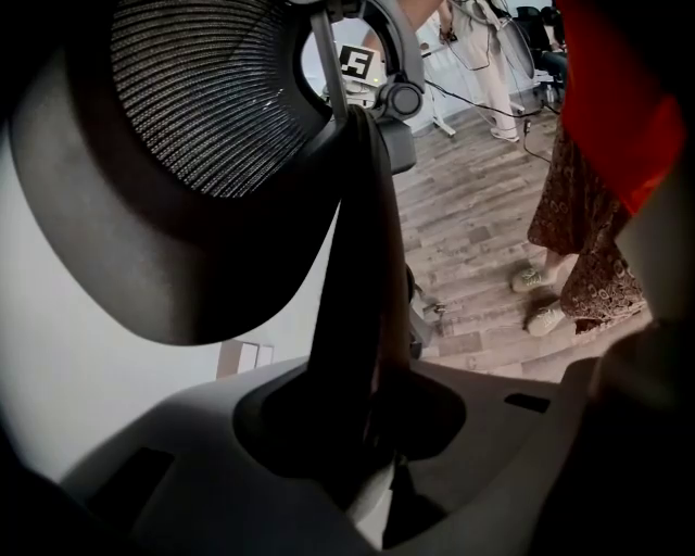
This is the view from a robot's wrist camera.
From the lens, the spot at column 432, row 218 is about 44 inches away.
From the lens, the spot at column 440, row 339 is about 33 inches away.
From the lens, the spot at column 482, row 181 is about 36 inches away.
